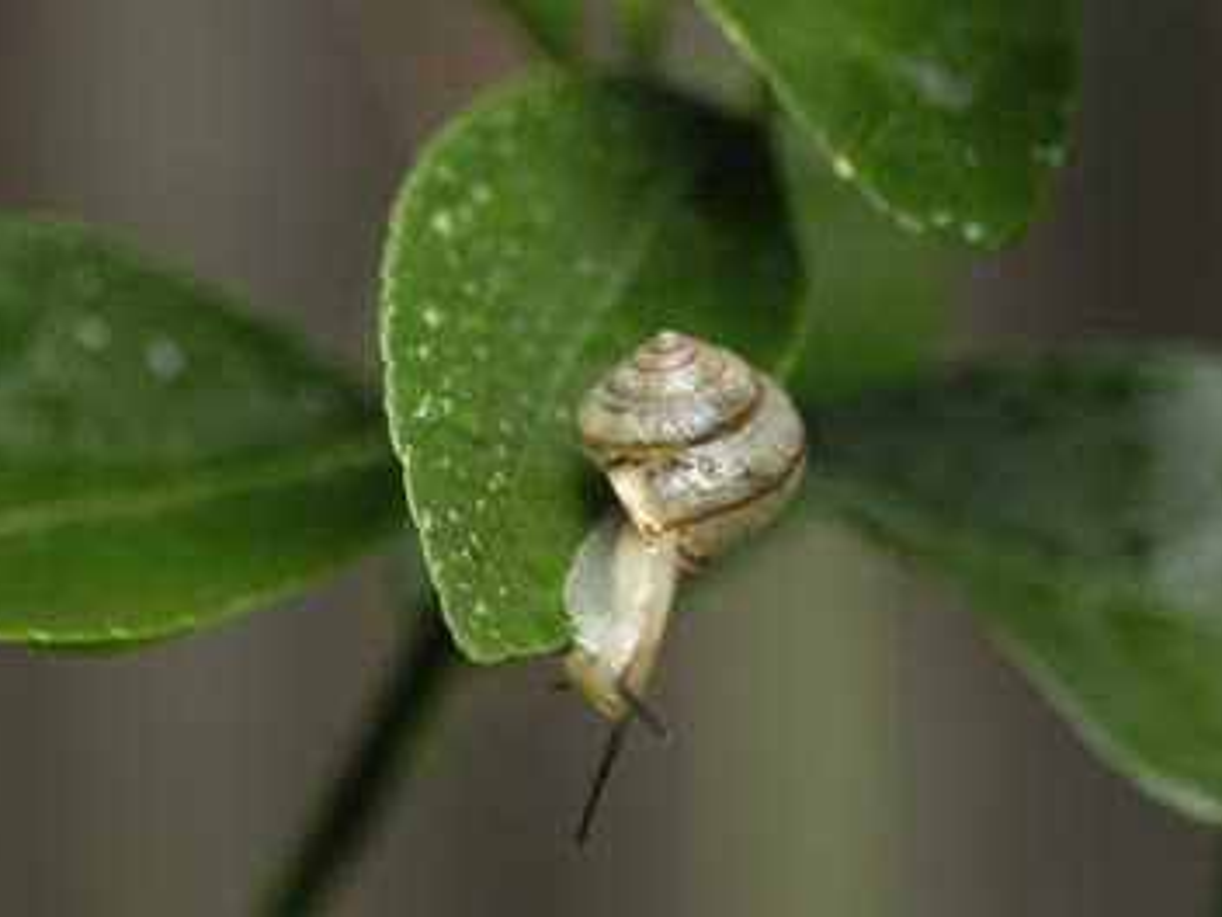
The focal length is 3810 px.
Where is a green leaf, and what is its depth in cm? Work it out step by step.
Location: (557, 317)
Edge pixels: (453, 630), (654, 88)
Apparent size = sqrt((654 - 453)^2 + (630 - 88)^2) = 578 px
Real size ≈ 3.3 cm
Distance from the camera = focal length * real size / apparent size = 3810 * 3.3 / 578 = 21.8 cm
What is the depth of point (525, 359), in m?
0.211
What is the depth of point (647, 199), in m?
0.231
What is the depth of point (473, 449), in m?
0.200
